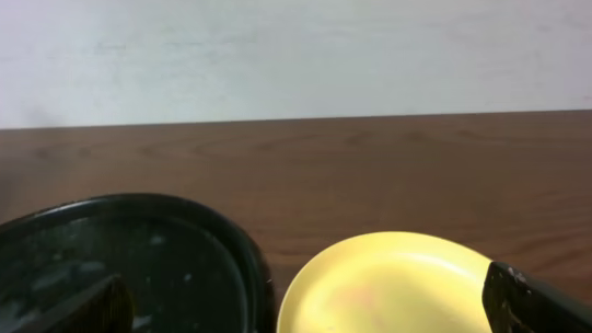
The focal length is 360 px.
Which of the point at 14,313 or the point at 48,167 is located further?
the point at 48,167

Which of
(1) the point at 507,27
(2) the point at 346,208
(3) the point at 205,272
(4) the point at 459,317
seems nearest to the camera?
(4) the point at 459,317

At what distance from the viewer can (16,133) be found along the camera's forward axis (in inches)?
26.46

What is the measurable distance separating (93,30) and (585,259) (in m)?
0.718

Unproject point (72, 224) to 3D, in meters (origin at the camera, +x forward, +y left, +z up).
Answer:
(0.402, 0.254, -0.065)

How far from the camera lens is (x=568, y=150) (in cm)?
47.3

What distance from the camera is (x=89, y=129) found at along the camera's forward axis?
65.7 centimetres

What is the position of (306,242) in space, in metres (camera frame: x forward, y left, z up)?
(0.356, -0.011, -0.076)

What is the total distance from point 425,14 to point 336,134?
22.0 cm

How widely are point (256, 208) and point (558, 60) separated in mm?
515

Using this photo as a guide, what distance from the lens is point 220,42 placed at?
57.4cm

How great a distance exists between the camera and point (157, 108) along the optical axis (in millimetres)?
646

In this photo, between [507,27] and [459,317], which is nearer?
[459,317]

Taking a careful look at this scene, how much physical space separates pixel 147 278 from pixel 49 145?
430 millimetres

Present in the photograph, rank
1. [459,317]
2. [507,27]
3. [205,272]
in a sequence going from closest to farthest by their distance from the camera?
[459,317], [205,272], [507,27]

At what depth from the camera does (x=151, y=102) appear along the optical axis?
0.639m

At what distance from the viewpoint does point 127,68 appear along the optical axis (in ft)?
2.001

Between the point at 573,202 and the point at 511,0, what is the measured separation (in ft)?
1.003

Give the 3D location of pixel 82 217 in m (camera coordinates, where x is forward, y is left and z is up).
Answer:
(0.409, 0.247, -0.059)

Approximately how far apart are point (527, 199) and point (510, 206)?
0.026 meters

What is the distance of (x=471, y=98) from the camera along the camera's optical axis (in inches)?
22.97

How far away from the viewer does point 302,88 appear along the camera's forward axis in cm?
60.2
